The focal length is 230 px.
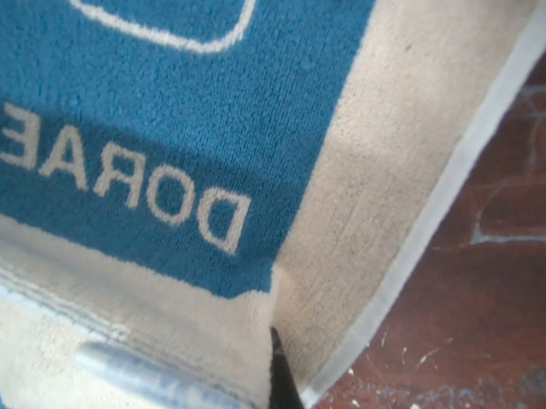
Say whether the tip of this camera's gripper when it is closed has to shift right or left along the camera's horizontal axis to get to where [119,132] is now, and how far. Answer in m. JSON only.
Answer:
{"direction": "left", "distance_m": 0.059}

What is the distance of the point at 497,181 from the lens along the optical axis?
0.327 ft

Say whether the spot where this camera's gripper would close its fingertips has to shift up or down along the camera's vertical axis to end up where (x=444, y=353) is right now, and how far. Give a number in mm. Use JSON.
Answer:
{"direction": "down", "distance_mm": 18}

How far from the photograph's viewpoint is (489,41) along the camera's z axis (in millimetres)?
87

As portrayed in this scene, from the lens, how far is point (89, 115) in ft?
0.307

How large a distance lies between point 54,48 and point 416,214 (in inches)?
6.43

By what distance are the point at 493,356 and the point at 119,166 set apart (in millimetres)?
192

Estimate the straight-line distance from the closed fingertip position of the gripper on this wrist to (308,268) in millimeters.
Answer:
34

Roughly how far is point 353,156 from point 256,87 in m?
0.046

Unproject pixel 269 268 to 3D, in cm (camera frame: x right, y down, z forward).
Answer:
(-0.2, 2.7, 10.3)

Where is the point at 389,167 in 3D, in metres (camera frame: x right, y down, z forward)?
(0.046, -0.014, 0.096)

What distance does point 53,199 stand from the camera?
0.100m

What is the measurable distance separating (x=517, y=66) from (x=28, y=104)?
194 millimetres

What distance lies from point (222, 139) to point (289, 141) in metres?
0.027

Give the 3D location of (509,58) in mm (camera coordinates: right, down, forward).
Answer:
(84, -49, 89)

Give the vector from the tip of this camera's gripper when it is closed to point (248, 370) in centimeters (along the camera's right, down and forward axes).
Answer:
(-0.1, -0.3, -2.3)

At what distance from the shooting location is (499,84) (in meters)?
0.091

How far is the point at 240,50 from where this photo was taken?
87 mm

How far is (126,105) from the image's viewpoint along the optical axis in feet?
0.302

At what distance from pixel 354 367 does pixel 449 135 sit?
113mm

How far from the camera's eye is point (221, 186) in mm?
98

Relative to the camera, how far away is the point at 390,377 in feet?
0.405
